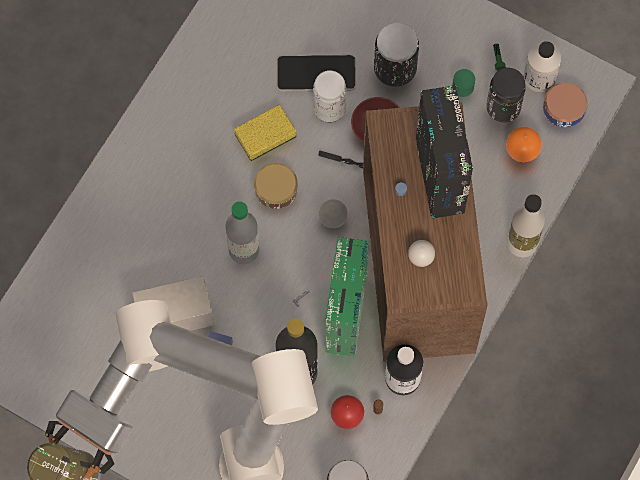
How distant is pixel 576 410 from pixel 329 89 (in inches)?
45.98

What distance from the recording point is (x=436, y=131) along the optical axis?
360.7 cm

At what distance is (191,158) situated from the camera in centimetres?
416.9

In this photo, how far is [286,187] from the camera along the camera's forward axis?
411.2 centimetres

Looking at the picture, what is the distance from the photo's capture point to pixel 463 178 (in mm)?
3627

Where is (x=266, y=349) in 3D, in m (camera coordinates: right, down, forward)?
(-0.102, 0.209, 4.042)

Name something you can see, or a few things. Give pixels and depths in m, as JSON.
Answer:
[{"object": "jar", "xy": [506, 95], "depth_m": 4.076}, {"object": "can", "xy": [565, 104], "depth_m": 4.167}]

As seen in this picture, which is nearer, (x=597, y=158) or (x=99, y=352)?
(x=99, y=352)

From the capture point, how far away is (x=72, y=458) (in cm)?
357.5

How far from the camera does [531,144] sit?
4.112 meters

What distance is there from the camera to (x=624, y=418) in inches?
190.46

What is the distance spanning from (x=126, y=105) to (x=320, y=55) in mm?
980

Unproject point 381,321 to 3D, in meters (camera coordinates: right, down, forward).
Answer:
(0.118, 0.156, 4.051)

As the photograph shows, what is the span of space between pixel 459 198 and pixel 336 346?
0.439 meters

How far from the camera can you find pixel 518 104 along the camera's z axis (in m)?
4.121

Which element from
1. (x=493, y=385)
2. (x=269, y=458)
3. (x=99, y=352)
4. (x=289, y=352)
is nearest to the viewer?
(x=289, y=352)

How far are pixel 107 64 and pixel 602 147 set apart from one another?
3.966ft

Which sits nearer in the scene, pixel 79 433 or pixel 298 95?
pixel 79 433
